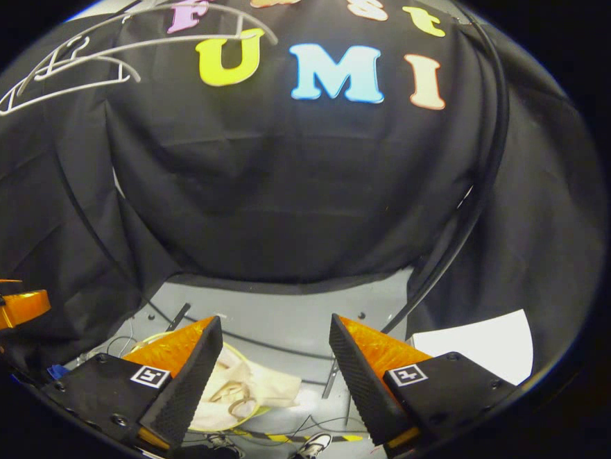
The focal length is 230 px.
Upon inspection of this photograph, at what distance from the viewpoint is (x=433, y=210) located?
1.02 meters

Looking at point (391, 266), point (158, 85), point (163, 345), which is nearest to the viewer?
point (163, 345)

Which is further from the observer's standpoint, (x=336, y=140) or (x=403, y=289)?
(x=403, y=289)

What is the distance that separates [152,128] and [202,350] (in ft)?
3.32

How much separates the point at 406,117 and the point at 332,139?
1.104 feet

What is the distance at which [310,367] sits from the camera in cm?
94.7

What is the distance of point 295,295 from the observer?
134.0 centimetres

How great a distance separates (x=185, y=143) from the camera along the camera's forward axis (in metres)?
0.76

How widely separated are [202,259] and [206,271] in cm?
14.0

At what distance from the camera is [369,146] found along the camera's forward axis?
0.81 meters

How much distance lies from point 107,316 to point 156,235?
2.548 feet

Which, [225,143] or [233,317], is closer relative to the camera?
[225,143]

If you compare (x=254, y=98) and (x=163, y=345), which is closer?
(x=163, y=345)

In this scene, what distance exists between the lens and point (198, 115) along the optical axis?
699 mm

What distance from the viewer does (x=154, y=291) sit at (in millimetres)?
1186

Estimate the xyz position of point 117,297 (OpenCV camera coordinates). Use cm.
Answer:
(-116.9, 50.6, 96.7)

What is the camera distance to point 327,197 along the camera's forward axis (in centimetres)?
94.2

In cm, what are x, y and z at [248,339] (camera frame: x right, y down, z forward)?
(-29.8, 70.5, 107.4)

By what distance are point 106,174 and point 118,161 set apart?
10.1cm

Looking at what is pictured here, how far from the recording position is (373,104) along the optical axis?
700 millimetres

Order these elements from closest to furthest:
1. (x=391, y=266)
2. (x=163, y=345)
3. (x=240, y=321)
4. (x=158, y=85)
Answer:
(x=163, y=345), (x=158, y=85), (x=240, y=321), (x=391, y=266)

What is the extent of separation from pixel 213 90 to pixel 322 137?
479 mm

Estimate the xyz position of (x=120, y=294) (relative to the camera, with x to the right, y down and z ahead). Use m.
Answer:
(-1.152, 0.485, 0.984)
